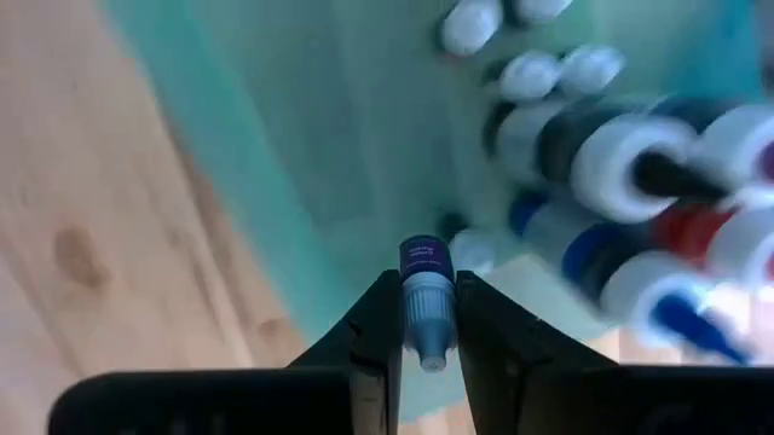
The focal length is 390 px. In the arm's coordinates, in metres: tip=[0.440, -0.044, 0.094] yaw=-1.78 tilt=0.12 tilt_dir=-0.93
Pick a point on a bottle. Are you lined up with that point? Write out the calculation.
Bottle: at (426, 259)
Spot straight below the gripper: (431, 286)
Gap right in the image ≈ -0.002 m
Gap up in the image ≈ 0.009 m
Image right, in the arm's axes = (cos(yaw), sin(yaw)) = (cos(-1.78), sin(-1.78)) = (-0.208, -0.978)
Image up, in the arm's axes = (-sin(yaw), cos(yaw)) = (0.978, -0.208)
Move = gap right × image right + gap up × image up = -0.002 × (-0.208, -0.978) + 0.009 × (0.978, -0.208) = (0.009, 0.000) m
New position = tip + move = (0.440, -0.044) + (0.009, 0.000) = (0.449, -0.044) m
Length of the move = √(0.009² + 0.000²) = 0.009 m
Lined up (within 0.02 m)? 0.009 < 0.02, so yes
